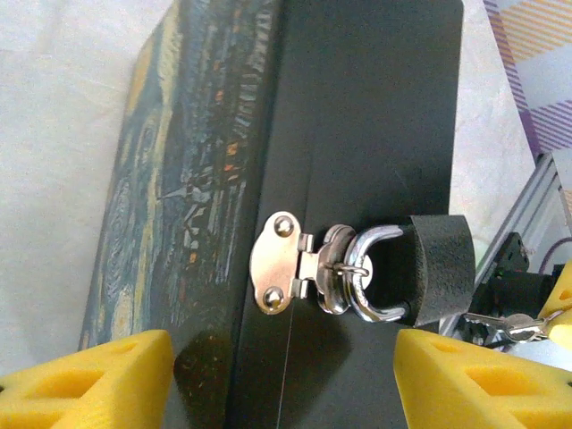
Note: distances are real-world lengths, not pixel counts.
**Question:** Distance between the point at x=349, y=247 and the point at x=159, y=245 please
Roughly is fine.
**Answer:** 66 millimeters

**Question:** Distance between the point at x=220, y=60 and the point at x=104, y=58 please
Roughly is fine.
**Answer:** 159 millimeters

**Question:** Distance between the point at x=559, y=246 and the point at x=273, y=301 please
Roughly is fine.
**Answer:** 788 millimeters

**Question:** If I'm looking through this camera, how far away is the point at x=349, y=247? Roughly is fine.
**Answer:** 95 millimeters

